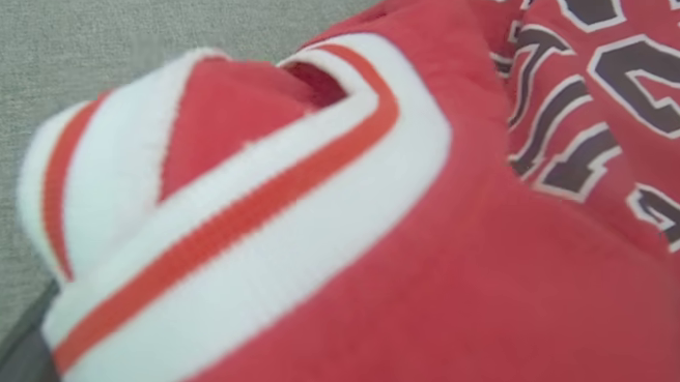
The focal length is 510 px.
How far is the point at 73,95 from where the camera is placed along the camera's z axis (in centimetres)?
16.4

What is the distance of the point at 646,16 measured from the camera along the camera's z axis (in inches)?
8.28

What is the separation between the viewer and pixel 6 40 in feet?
0.57

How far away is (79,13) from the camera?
19.4 cm

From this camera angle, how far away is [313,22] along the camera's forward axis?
0.23 meters

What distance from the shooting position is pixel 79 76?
17.1 cm

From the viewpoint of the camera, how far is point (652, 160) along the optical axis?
180 millimetres

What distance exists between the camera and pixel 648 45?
207 millimetres
